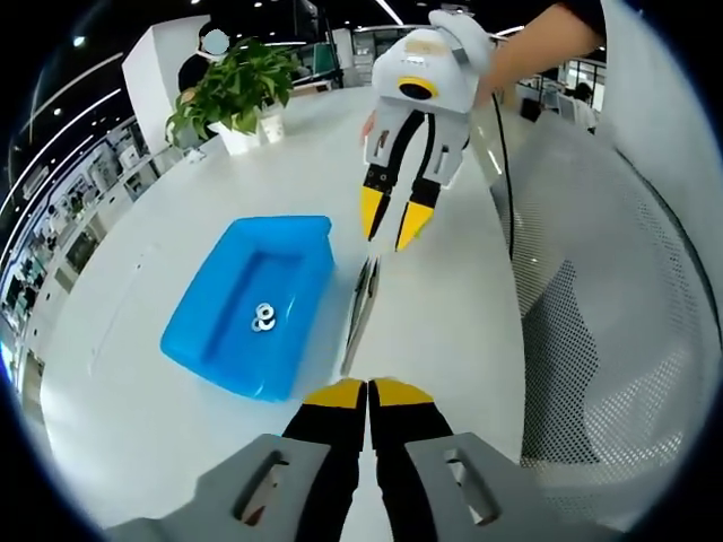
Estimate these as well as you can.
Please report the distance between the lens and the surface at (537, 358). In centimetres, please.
17.3 cm
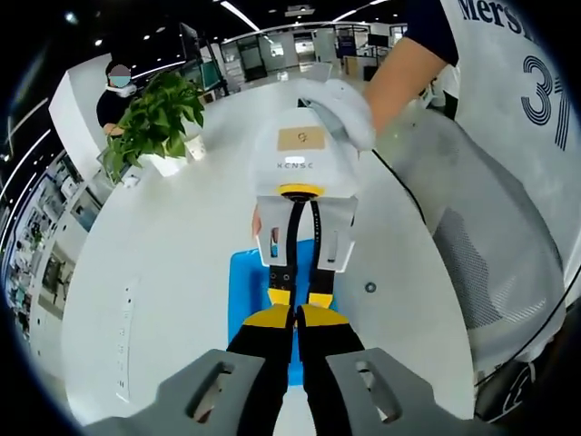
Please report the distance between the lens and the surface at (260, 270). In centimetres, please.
27.2 cm
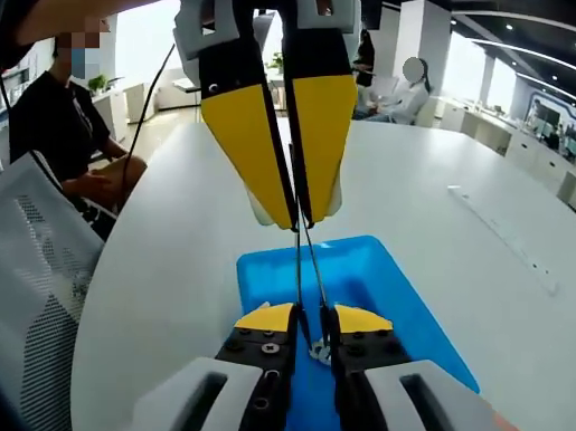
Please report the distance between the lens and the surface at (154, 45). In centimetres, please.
274.1 cm
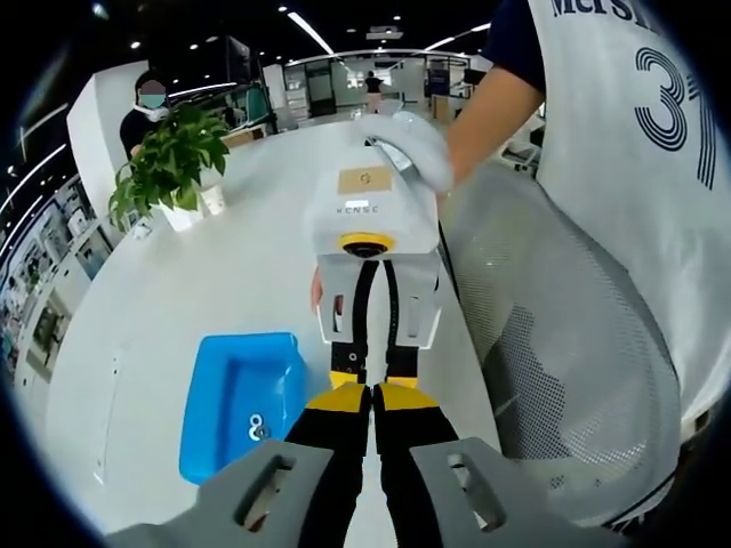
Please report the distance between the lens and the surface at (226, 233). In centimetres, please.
47.6 cm
